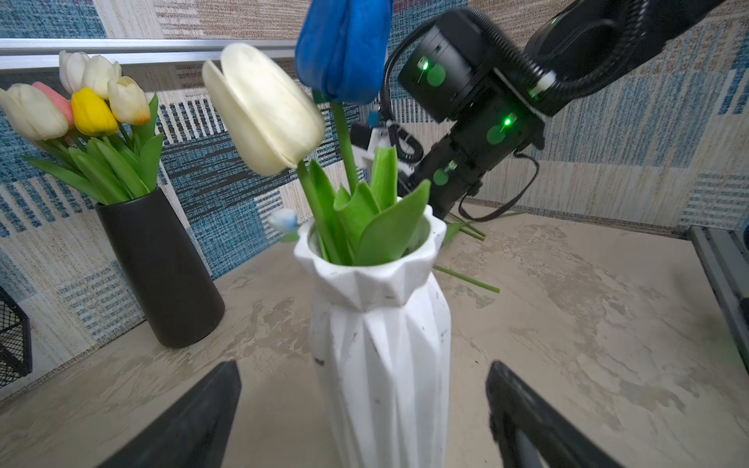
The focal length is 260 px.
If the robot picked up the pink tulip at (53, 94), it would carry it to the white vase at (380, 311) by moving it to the right in the frame.
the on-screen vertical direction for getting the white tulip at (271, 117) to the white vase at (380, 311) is down
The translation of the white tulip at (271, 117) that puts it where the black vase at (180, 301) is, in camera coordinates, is 22.4 centimeters to the left, 13.5 centimeters down and 28.4 centimeters forward.
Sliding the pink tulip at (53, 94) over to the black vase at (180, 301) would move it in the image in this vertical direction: down.
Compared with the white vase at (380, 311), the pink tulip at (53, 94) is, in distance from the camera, farther.
